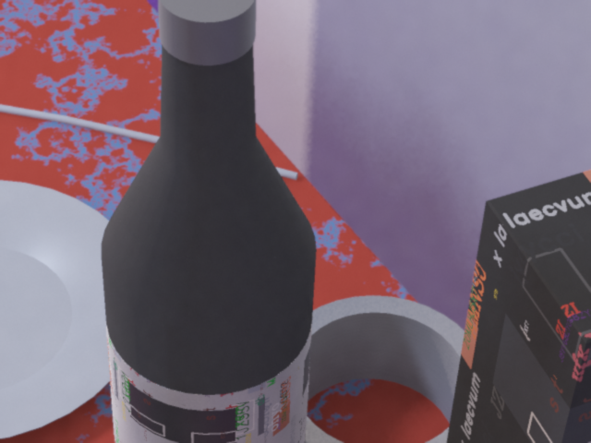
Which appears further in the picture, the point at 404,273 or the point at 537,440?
the point at 404,273

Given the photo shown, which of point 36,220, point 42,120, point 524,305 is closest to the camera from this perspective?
point 524,305

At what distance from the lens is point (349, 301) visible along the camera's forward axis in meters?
0.77

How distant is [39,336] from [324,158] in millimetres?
753

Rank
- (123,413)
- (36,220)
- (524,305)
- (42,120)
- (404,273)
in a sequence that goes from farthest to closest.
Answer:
(404,273) → (42,120) → (36,220) → (123,413) → (524,305)

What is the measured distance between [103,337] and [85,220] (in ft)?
0.24

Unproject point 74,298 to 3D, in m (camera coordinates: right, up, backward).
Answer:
(-0.107, -0.037, -0.818)

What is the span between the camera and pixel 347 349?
778 millimetres

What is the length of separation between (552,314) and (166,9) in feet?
0.55

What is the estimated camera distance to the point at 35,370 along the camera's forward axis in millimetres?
788

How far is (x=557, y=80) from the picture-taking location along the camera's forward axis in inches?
45.87

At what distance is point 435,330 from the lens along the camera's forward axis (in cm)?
75.5

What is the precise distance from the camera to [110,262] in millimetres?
586

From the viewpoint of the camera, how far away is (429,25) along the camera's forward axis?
128.3cm

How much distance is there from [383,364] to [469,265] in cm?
59.6

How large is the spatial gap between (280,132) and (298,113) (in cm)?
5.6

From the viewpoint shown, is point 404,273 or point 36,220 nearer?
point 36,220

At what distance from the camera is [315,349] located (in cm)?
76.2

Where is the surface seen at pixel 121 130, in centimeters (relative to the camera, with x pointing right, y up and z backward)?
(-9.3, 4.8, -90.2)

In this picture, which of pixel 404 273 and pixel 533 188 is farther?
pixel 404 273

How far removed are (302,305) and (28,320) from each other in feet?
0.83

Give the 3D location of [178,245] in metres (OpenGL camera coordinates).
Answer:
(-0.039, -0.008, -0.562)

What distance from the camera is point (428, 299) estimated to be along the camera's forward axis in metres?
1.46
